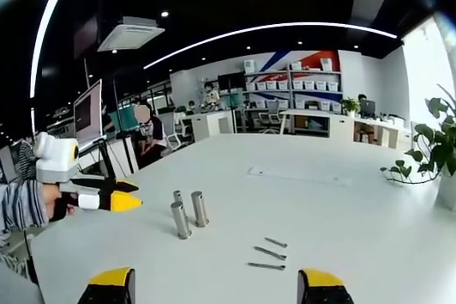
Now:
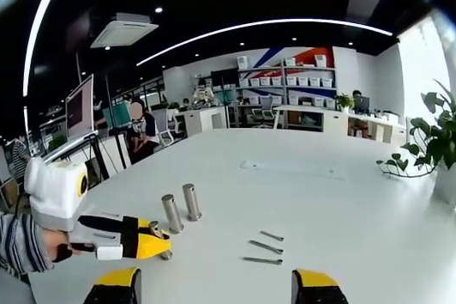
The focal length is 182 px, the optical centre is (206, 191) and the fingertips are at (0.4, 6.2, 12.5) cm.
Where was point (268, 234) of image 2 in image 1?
[272, 240]
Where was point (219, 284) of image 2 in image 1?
[224, 288]
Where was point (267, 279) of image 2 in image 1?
[271, 284]
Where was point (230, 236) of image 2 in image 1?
[235, 242]
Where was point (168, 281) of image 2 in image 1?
[172, 284]
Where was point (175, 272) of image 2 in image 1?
[180, 276]
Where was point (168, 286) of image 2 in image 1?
[174, 289]
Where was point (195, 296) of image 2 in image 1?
[201, 299]
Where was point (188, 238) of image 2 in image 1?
[195, 243]
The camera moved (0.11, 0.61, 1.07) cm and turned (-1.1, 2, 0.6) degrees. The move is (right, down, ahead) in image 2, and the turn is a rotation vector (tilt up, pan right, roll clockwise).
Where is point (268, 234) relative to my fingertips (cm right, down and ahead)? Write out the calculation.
Match in image 1: (272, 240)
Lens distortion: small
Corrected for the turn = (272, 240) rotated by (1.1, -2, -0.6) degrees = (265, 235)
Parallax in x = 265 − 268 = -3 px, too small to triangulate
Depth by eye ≈ 26.2 cm
Right of the camera ≈ 9.5 cm
Down from the camera ≈ 6.5 cm
From the fingertips = (right, down, depth) − fingertips = (9.5, 6.5, 26.2) − (0.4, 6.2, 12.5) = (9.1, 0.3, 13.7) cm
If I closed now, would that point be between the fingertips? no
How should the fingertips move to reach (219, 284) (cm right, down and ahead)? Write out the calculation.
Match in image 1: (224, 288)
Lens distortion: too large to triangulate
Depth by eye ≈ 19.9 cm
Right of the camera ≈ 1.5 cm
Down from the camera ≈ 11.3 cm
From the fingertips = (right, down, depth) − fingertips = (1.5, 11.3, 19.9) − (0.4, 6.2, 12.5) = (1.1, 5.1, 7.4) cm
If I closed now, would that point be between the fingertips? no
